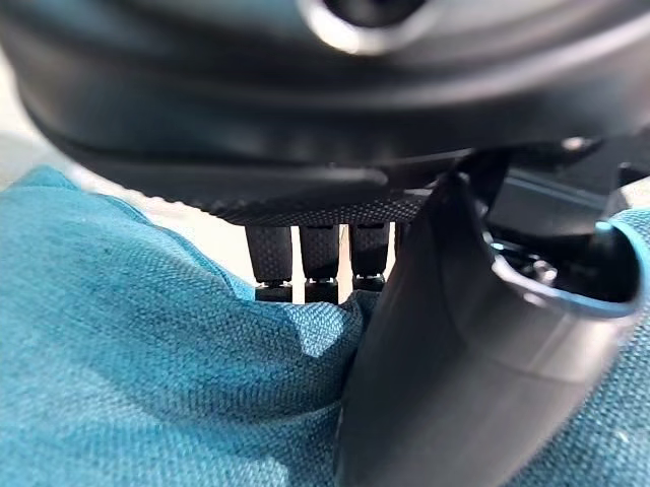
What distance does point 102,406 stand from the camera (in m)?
0.088

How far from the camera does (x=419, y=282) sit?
0.218ft

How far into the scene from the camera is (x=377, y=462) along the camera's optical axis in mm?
76

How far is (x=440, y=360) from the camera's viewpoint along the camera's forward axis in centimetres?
6.2

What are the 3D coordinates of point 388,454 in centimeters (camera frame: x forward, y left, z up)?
(7.4, -1.2, -4.8)

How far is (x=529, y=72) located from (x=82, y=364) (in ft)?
0.421

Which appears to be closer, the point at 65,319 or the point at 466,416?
the point at 466,416

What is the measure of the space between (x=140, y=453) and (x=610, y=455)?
113mm

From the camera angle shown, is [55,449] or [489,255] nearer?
[489,255]

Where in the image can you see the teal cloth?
(131, 345)

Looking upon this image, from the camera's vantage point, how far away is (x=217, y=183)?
0.064 metres

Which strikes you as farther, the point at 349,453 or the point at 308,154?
the point at 349,453

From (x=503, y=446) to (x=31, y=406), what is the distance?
0.402ft

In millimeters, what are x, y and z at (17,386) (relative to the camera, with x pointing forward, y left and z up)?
(86, 92, -38)

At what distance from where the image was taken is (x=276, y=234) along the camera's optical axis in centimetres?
11.9

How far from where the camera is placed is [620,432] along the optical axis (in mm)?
67

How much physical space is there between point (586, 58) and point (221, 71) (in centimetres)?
5.2

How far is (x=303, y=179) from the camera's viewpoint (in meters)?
0.065
